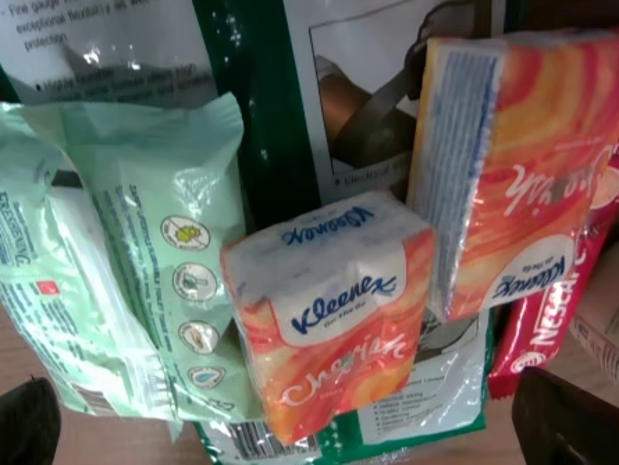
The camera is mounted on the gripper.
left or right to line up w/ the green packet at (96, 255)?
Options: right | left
left
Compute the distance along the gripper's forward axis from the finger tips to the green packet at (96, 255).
3.2 cm
